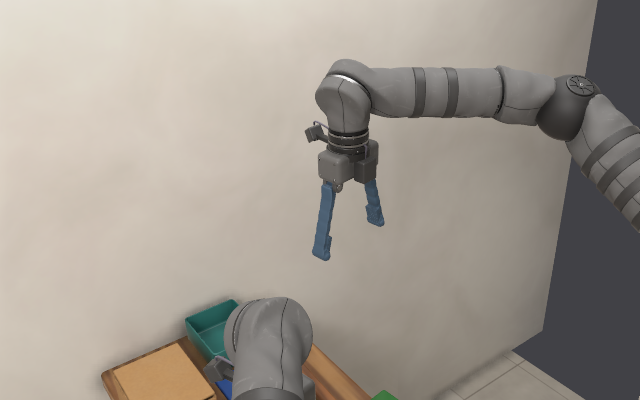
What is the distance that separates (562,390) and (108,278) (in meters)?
1.751

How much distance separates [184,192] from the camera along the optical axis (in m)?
1.309

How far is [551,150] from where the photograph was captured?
2.093 m

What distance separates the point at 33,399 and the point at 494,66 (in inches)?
57.46

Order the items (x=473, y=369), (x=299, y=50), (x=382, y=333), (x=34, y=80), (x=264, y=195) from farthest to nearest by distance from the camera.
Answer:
(x=473, y=369), (x=382, y=333), (x=264, y=195), (x=299, y=50), (x=34, y=80)

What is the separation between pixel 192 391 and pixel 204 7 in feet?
2.421

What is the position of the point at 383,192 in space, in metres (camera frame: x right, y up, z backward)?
(0.176, 0.021, -1.675)

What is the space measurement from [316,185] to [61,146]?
2.041 feet

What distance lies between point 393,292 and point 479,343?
0.620 meters

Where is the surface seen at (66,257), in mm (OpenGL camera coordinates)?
(-507, -115, -1206)

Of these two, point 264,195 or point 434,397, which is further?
point 434,397

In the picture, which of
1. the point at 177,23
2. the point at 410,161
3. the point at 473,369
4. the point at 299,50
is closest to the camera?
the point at 177,23

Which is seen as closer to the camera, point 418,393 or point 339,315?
point 339,315

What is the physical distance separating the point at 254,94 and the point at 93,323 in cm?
60.3

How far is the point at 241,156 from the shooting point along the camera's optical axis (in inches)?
53.57

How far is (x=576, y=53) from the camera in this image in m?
1.972

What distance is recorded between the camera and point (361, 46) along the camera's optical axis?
1.447 metres

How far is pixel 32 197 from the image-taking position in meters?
1.125

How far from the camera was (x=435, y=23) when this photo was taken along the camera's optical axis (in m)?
1.560

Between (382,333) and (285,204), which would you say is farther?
(382,333)

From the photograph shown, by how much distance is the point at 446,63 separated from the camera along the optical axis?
5.370 ft

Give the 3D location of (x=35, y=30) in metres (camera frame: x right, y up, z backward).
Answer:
(-0.485, 0.289, -1.028)

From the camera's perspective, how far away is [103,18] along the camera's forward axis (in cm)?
108.4
